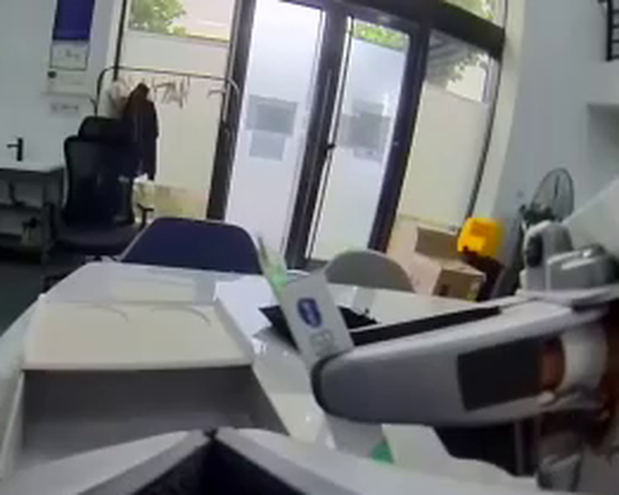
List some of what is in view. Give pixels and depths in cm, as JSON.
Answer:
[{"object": "open beige box", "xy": [133, 332], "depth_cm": 35.1}, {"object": "package", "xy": [316, 318], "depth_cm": 14.2}]

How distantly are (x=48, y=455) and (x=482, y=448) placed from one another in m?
0.317

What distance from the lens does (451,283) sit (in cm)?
280.7

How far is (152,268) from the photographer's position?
74.1 cm

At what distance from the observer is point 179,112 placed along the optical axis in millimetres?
2570

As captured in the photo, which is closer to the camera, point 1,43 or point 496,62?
point 1,43

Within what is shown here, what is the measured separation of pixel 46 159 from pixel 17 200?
37.8 cm

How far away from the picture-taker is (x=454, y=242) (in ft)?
10.447

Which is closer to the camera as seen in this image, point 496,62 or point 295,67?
point 295,67

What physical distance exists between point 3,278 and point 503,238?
4207 mm

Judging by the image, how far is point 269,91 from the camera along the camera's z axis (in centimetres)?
284.5

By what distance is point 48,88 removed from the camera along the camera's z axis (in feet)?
6.574

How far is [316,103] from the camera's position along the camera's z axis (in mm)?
2980

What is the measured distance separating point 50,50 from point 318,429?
2901 millimetres

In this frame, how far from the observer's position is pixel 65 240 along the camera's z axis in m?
1.635

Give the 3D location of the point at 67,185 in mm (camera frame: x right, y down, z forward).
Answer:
(-1490, -415, 1879)

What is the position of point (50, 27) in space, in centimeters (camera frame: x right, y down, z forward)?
(-173.8, -166.7, 189.2)

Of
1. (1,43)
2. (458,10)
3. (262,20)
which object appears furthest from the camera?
(458,10)
